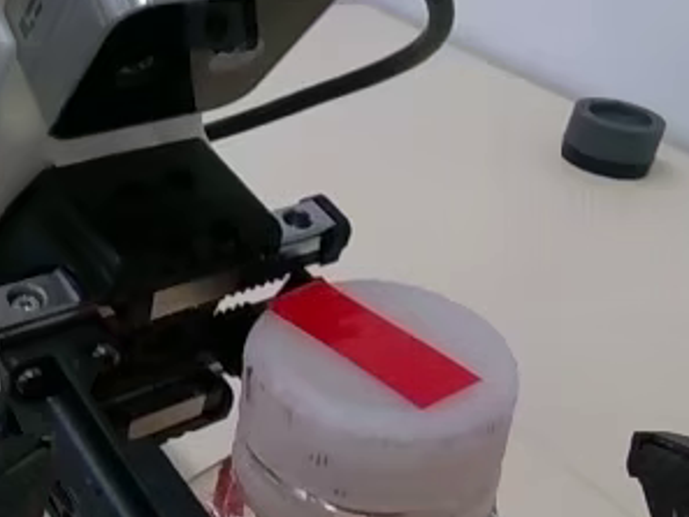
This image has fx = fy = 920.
Euclidean distance the point at <38, 75> to the white cap at <379, 397> (cm)	7.4
camera-to-point at <98, 205> distance (cm)	16.0
depth to the white cap at <379, 397> (cm)	11.7
